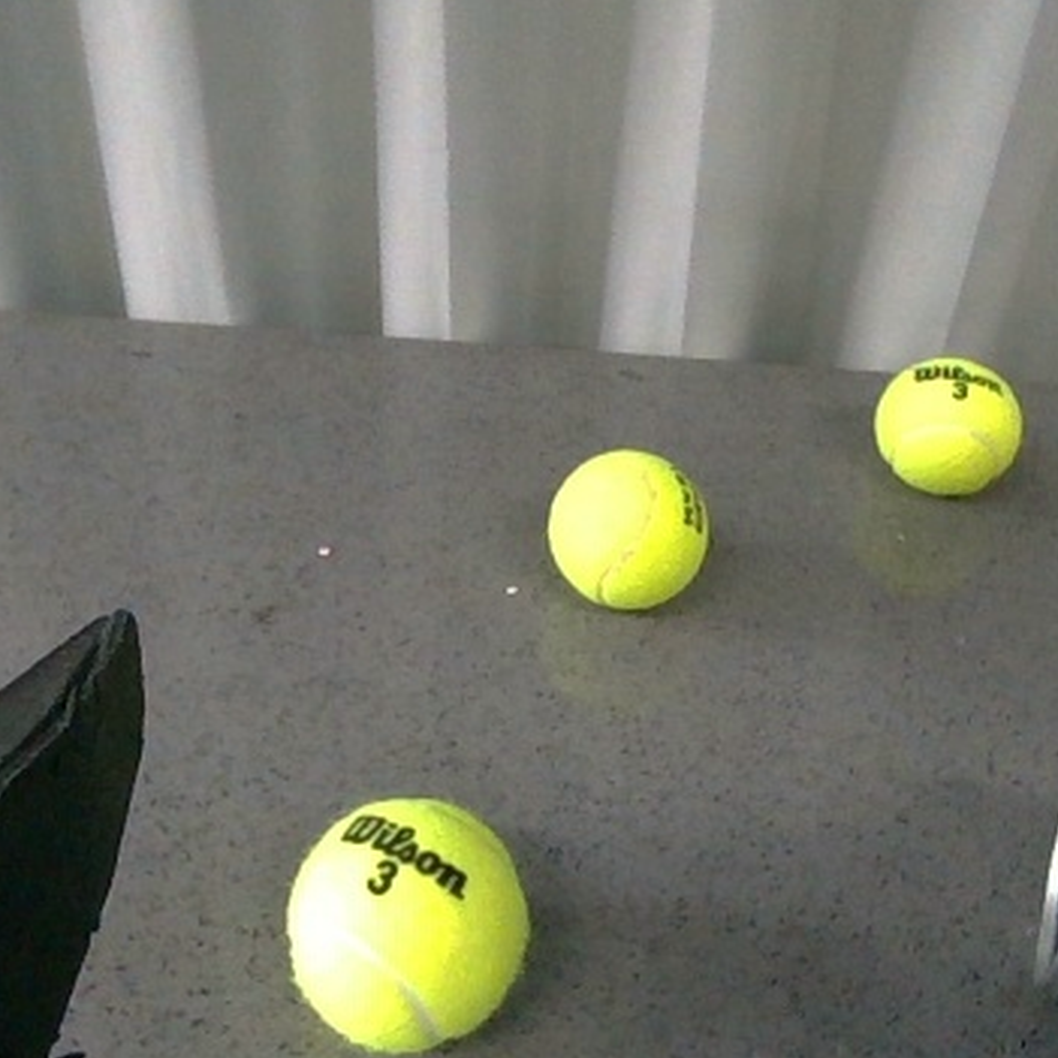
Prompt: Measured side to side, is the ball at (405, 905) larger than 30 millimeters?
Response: yes

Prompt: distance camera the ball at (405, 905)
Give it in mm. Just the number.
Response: 324

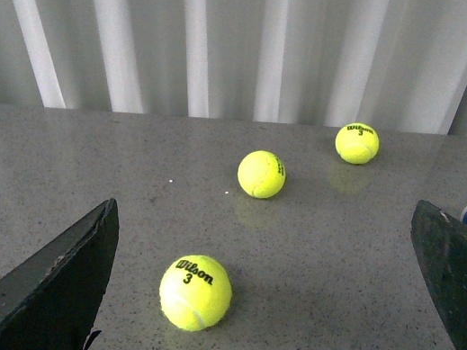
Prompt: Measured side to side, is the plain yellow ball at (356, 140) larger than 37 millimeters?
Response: yes

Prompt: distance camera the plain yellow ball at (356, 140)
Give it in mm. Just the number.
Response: 579

